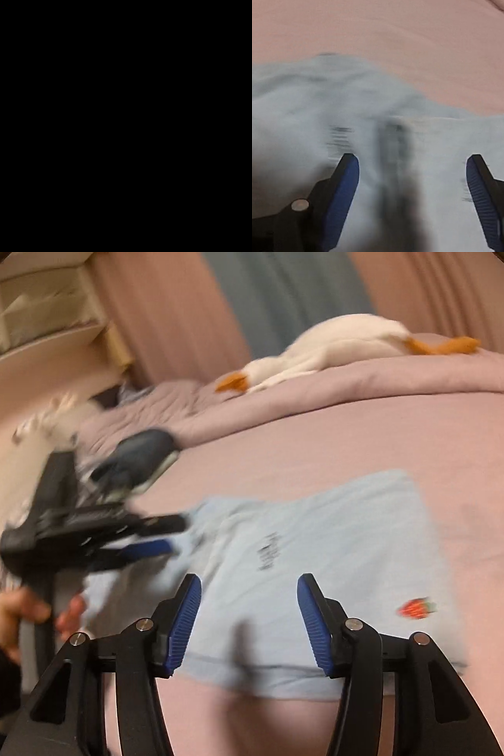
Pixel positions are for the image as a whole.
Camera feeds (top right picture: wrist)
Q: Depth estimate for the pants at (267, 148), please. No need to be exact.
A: 140 mm.
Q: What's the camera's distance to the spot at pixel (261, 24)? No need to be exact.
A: 181 mm.
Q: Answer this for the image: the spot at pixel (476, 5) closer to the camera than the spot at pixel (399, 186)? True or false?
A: False.
